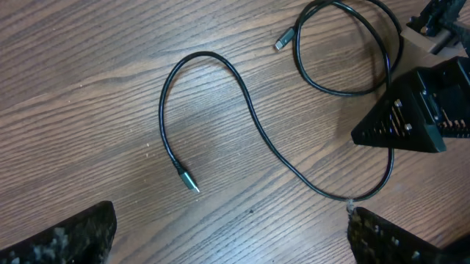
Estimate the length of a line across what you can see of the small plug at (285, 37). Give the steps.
Real span ≈ 2.9 cm
Edge pixels: (275, 48), (293, 30)
Span in pixels = sqrt((293 - 275)^2 + (48 - 30)^2) = 25 px
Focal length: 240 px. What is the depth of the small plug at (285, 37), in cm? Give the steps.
Depth = focal length * real span / span in pixels = 240 * 2.9 / 25 = 27.8 cm
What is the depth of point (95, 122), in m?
0.243
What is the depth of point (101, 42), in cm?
24.0
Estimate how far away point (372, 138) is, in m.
0.233
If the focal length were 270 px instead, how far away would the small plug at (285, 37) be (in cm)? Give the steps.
Depth = focal length * real span / span in pixels = 270 * 2.9 / 25 = 31.3 cm
